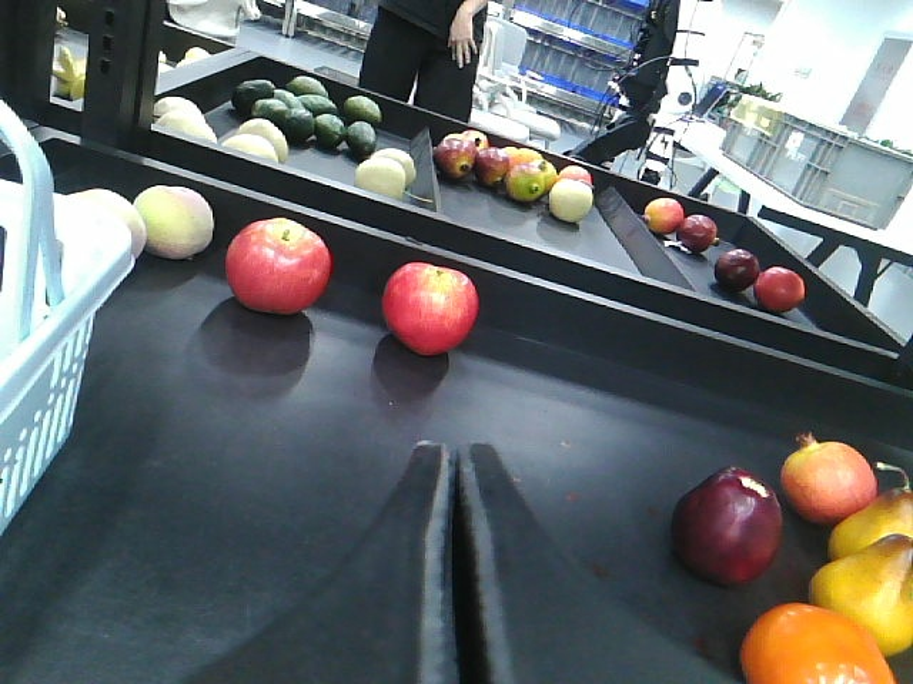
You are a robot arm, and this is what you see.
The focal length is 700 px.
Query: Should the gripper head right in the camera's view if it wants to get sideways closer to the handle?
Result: No.
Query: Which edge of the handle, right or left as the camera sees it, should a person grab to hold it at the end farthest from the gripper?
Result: Left.
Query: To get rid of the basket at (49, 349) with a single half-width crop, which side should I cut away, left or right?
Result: Left.
